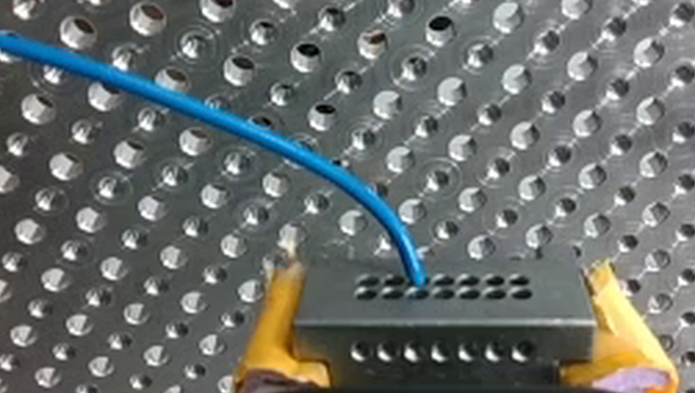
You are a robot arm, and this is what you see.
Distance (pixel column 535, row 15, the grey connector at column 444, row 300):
14.4 centimetres
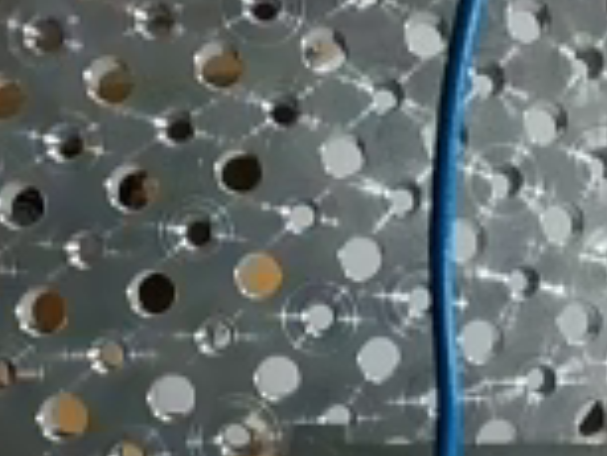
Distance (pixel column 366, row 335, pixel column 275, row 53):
5.6 centimetres
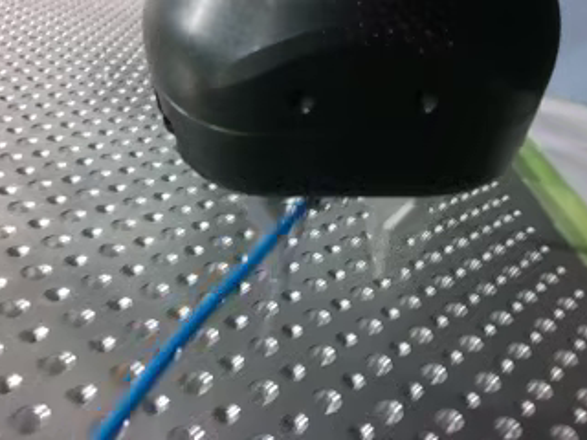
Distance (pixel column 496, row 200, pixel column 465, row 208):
3.4 centimetres
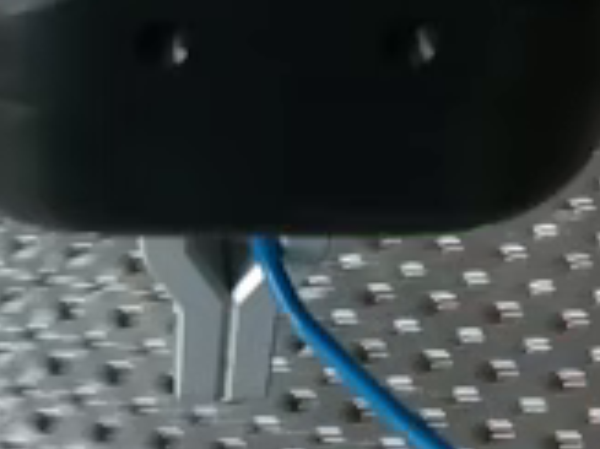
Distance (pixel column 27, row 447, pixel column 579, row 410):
17.5 centimetres
